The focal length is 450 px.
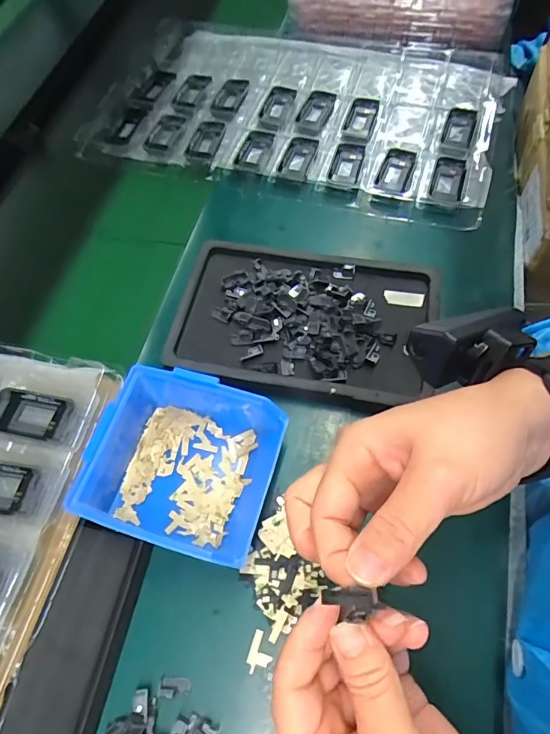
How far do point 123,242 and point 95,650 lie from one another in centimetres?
42.4

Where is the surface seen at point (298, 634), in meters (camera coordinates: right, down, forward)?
(0.010, 0.107, 0.179)

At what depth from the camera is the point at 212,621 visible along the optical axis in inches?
13.12

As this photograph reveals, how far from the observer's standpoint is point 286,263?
46.7cm

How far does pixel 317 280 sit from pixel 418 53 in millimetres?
430

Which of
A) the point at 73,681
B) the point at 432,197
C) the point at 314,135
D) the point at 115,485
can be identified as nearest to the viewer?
the point at 73,681

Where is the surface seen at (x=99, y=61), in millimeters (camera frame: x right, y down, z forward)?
(-401, -697, 1022)

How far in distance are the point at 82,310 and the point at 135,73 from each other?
0.343m

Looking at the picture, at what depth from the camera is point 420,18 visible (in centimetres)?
60.7

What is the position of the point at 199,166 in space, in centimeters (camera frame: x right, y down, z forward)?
(-9.2, -24.4, 54.5)

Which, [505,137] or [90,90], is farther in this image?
[90,90]

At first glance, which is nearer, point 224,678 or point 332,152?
point 224,678

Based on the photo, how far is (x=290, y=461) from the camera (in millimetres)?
388

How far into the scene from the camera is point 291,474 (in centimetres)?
38.2

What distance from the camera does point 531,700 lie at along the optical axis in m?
0.246

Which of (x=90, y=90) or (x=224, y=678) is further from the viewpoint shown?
(x=90, y=90)

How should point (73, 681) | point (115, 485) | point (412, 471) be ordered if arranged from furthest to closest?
point (115, 485)
point (73, 681)
point (412, 471)

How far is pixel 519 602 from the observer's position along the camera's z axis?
31.8 cm

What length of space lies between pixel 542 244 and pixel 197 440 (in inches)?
14.69

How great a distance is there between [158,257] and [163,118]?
0.668ft

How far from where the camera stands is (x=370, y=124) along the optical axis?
57.2cm

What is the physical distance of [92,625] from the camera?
31.4cm

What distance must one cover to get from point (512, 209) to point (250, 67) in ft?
1.305
